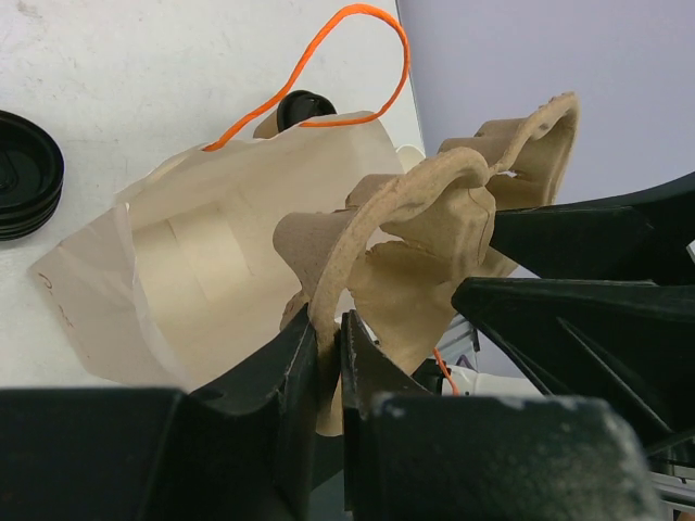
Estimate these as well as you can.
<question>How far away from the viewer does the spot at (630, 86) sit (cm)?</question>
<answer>63.0 cm</answer>
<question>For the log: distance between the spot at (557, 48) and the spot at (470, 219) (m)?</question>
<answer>0.683 m</answer>
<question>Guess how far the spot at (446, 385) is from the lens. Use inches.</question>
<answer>21.7 in</answer>
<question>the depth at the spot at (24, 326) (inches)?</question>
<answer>14.8 in</answer>
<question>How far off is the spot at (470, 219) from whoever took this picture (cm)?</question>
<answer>17.3 cm</answer>
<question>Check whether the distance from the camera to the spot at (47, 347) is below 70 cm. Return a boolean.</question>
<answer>true</answer>
